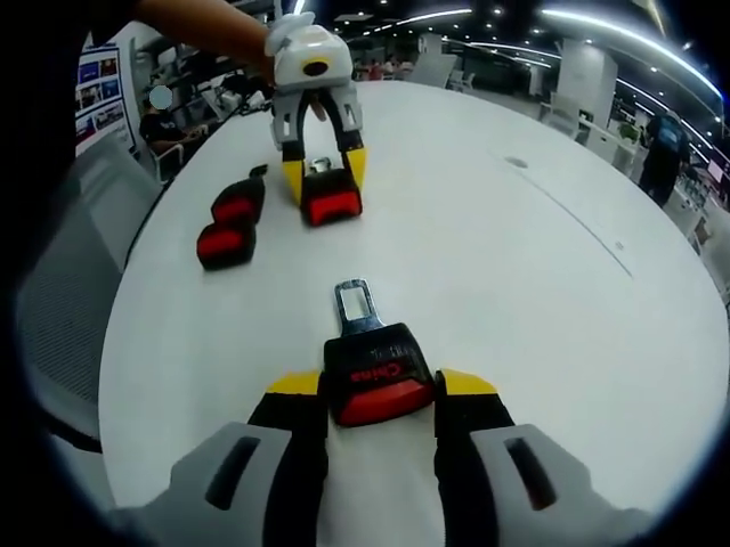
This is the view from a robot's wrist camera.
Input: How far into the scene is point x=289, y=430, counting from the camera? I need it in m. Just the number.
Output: 0.060
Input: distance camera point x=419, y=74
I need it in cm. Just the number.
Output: 122.4
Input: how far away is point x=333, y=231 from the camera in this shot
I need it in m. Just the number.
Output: 0.211
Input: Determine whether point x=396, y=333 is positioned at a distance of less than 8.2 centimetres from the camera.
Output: No.
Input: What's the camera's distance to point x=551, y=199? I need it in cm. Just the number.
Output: 25.9
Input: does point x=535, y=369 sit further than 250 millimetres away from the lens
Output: No.
